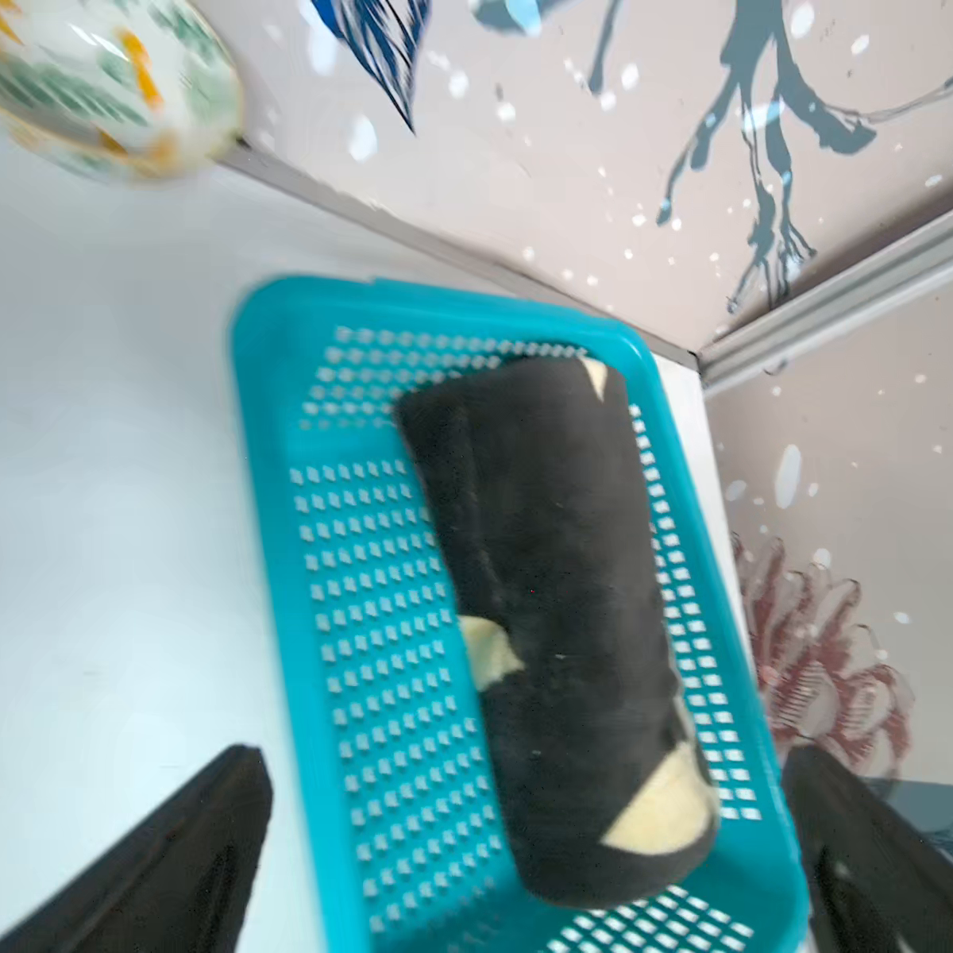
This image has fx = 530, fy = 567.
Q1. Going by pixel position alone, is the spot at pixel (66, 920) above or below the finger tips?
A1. below

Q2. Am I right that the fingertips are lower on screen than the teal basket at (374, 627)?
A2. yes

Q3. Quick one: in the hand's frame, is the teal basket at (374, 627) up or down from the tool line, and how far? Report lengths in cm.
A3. 12.2 cm down

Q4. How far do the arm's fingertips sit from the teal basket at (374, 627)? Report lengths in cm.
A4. 22.5 cm

